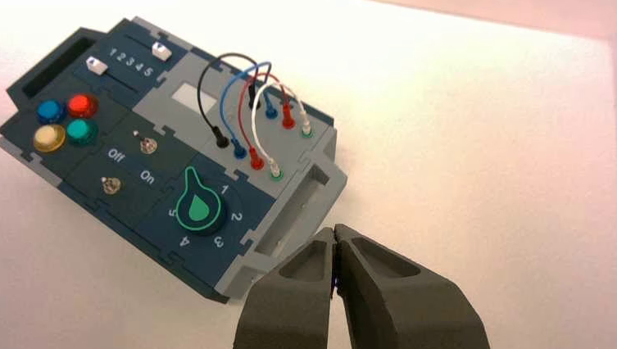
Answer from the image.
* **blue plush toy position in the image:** not in frame
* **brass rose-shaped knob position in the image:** not found
